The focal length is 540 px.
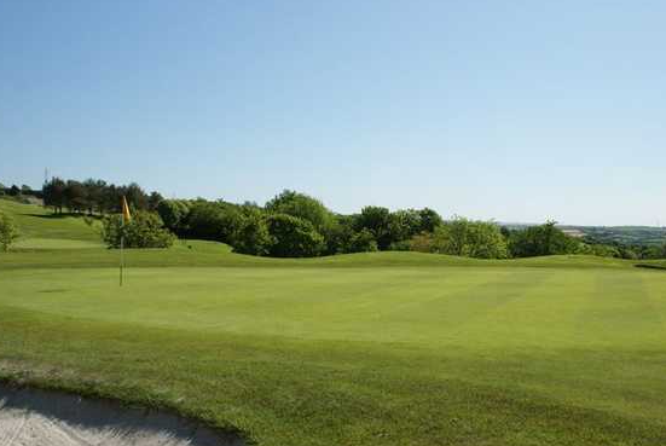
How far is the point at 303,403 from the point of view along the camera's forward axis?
643 cm

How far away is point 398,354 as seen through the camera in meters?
8.18

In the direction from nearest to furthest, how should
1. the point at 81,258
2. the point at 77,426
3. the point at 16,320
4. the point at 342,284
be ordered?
the point at 77,426, the point at 16,320, the point at 342,284, the point at 81,258

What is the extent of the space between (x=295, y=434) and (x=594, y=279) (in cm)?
1694

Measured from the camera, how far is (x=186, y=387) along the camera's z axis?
22.9 feet

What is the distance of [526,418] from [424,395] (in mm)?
1187

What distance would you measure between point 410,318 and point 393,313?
2.15 ft

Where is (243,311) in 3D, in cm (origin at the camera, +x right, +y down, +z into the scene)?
(-202, 200, 1217)

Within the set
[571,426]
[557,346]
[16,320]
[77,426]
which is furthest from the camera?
[16,320]

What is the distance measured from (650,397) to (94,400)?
274 inches

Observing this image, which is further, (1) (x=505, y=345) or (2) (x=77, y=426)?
(1) (x=505, y=345)

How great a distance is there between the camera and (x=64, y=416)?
6990mm

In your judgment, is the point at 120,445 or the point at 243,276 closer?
the point at 120,445

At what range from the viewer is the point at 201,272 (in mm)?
22023

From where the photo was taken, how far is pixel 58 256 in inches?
1093

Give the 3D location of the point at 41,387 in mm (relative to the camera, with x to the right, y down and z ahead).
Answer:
(-4050, 2289, 7466)

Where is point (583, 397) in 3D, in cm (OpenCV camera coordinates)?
(295, 205, 633)

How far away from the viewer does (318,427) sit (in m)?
5.90

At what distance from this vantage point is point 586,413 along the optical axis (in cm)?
584

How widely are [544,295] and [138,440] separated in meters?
11.8

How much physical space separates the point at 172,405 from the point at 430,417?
315cm

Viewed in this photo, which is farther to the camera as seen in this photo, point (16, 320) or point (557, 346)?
point (16, 320)

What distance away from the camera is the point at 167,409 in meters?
6.62
